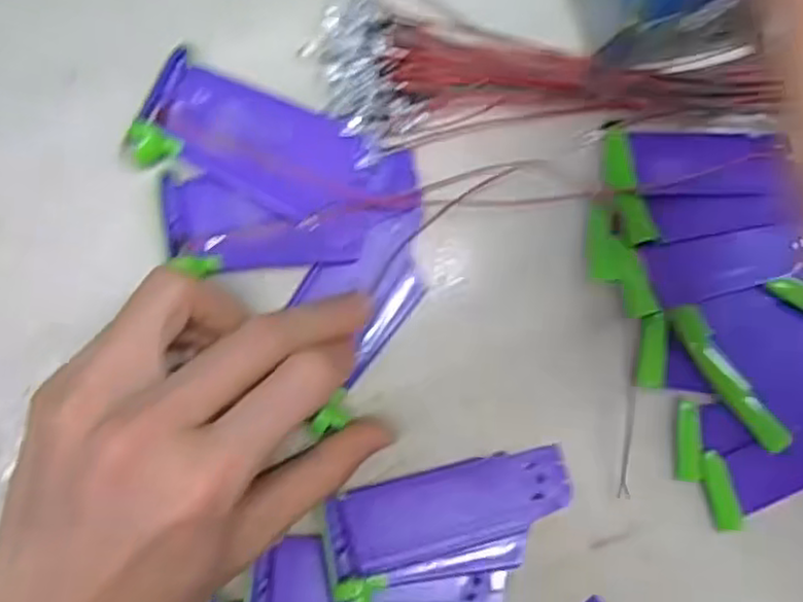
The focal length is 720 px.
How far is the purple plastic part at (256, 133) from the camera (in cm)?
24.9
